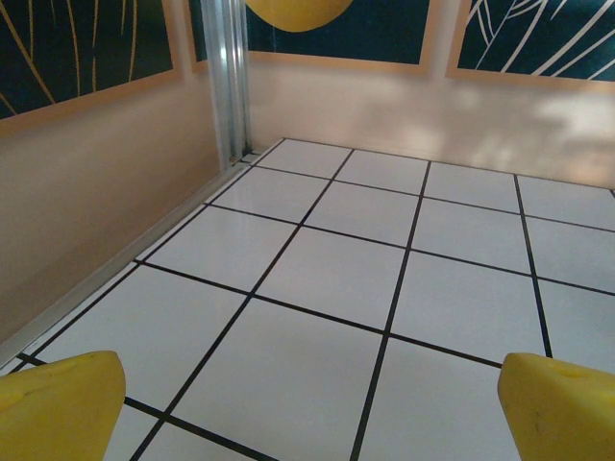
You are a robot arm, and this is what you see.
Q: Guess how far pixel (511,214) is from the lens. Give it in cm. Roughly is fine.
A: 38 cm
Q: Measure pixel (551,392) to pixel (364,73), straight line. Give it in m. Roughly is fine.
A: 0.44 m
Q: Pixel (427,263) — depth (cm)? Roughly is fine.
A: 31 cm
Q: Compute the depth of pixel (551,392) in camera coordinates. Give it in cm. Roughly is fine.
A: 8 cm
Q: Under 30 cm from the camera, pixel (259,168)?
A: nope
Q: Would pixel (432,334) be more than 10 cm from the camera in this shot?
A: yep
